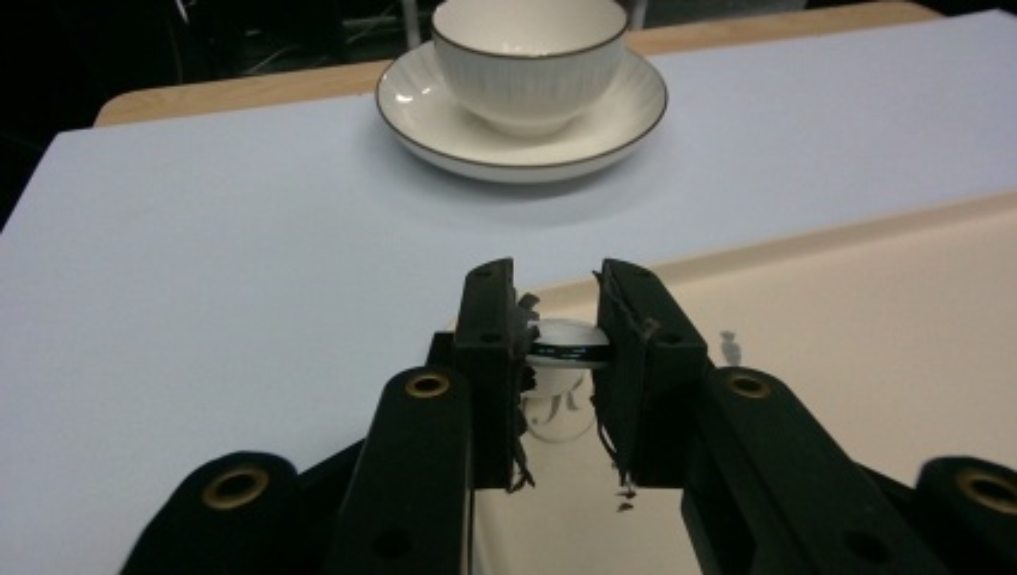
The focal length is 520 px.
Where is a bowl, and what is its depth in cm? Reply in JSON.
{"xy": [524, 63], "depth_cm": 26.2}
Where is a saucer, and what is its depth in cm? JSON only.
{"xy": [440, 130], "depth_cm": 33.2}
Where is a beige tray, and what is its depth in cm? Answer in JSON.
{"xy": [867, 307], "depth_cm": 24.4}
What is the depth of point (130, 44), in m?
1.183
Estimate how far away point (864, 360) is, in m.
0.224
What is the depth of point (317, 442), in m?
0.201
